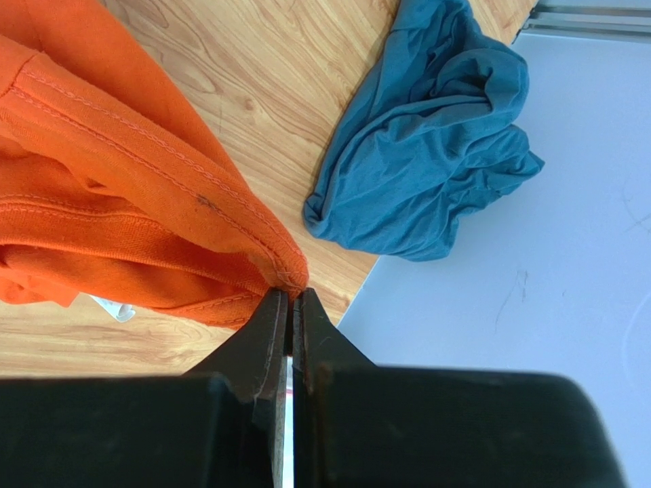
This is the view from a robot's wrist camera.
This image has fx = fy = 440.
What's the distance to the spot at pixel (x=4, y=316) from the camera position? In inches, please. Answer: 10.5 in.
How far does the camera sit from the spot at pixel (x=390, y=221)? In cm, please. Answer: 46.6 cm.
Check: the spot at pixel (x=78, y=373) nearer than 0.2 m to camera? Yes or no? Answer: No.
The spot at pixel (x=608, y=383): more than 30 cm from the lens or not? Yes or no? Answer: Yes.
